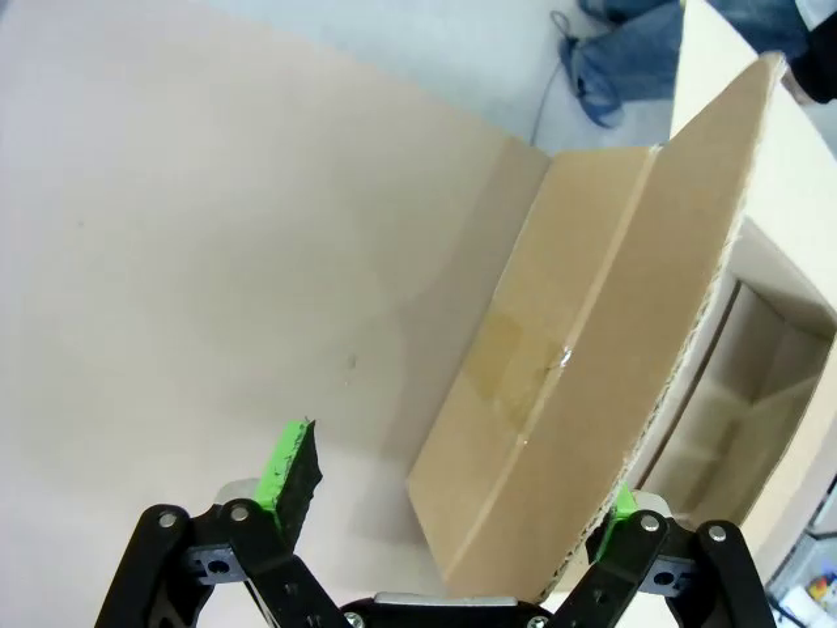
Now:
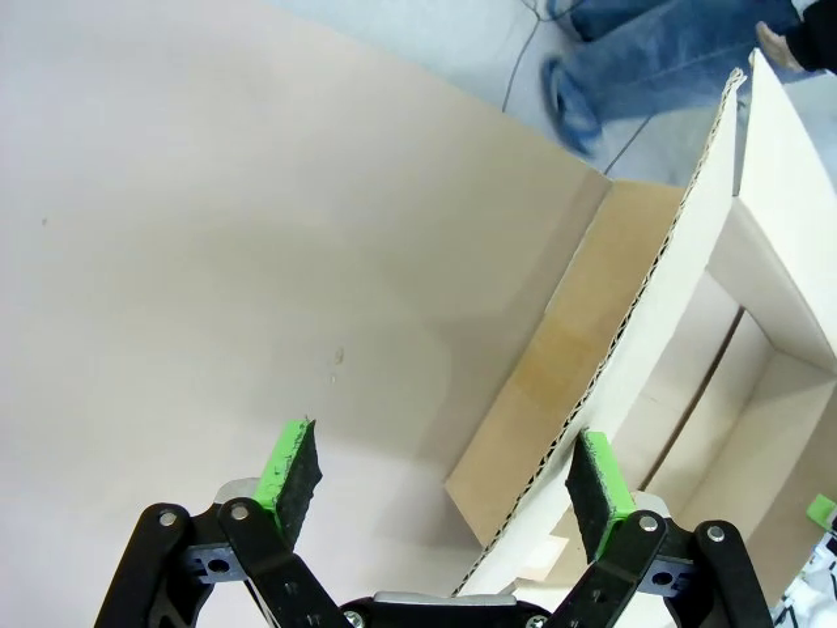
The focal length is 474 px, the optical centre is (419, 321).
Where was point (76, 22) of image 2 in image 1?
[112, 42]
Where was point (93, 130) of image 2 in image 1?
[127, 142]
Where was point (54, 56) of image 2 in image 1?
[91, 73]
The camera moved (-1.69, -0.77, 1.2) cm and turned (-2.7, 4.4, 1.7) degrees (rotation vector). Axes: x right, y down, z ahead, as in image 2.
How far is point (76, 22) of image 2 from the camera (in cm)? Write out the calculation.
Same point in image 1: (112, 42)
Lens distortion: too large to triangulate
Depth ≈ 16.7 cm
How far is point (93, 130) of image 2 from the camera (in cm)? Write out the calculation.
Same point in image 1: (127, 142)
Lens distortion: too large to triangulate
Depth ≈ 19.2 cm
